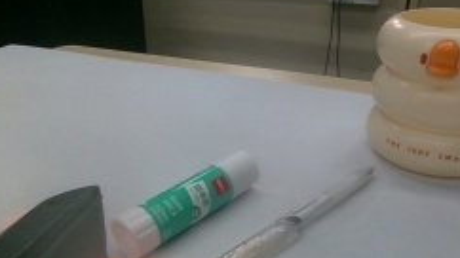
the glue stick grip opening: 2.2 centimeters
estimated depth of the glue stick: 21.5 centimeters
